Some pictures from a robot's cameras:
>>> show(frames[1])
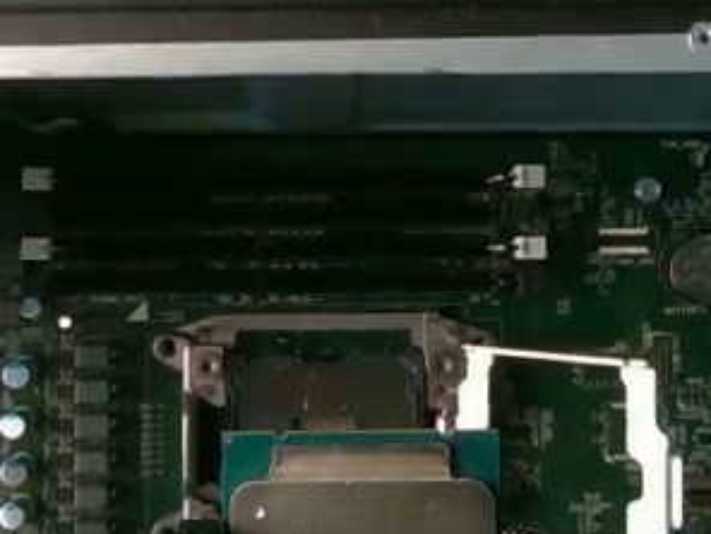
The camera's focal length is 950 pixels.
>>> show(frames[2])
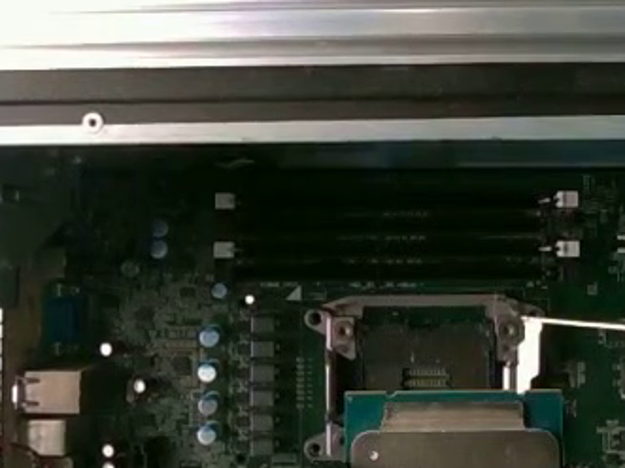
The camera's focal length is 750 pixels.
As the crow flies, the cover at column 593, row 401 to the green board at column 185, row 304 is 180 mm.
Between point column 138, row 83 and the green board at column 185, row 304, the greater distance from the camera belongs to the green board at column 185, row 304.
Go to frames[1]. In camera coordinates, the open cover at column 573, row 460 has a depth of 293 mm.
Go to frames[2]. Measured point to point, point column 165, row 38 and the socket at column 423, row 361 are 190 mm apart.
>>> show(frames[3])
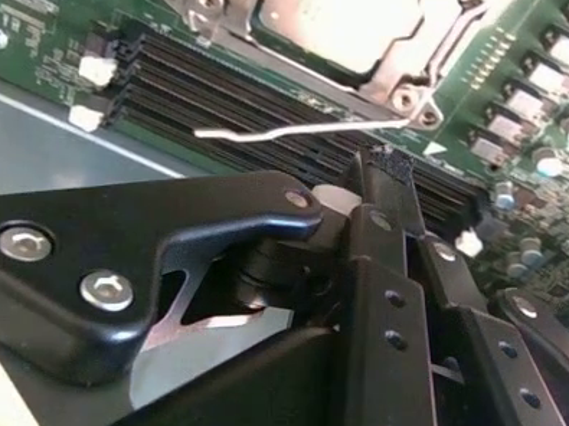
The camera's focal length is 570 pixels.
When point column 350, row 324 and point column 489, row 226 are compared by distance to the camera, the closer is point column 350, row 324.
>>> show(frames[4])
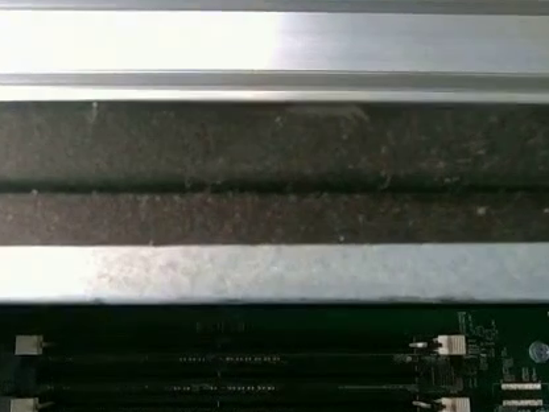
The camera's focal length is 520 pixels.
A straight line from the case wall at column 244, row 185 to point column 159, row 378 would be 153 mm long.
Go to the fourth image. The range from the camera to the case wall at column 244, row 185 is 47 mm.
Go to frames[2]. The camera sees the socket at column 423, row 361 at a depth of 317 mm.
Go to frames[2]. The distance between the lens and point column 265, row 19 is 350 mm.
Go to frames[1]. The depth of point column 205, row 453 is 285 mm.
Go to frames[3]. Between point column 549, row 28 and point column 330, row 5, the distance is 67 mm.
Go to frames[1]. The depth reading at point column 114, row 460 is 286 mm.
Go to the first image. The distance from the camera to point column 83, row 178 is 285 mm.
